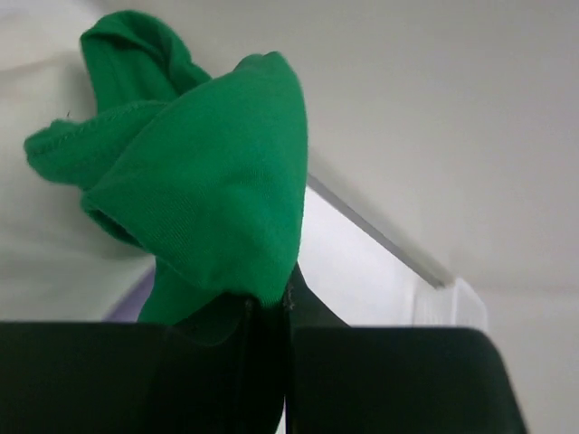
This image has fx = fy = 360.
With the spot at pixel (507, 47) set to zero depth, the spot at pixel (563, 361) sits at 51.9 centimeters.
With the spot at pixel (204, 198) set to zero depth, the spot at pixel (515, 324) sits at 79.3 centimeters.
With the spot at pixel (236, 144) set to zero depth, the spot at pixel (223, 54) sits at 26.6 centimeters.
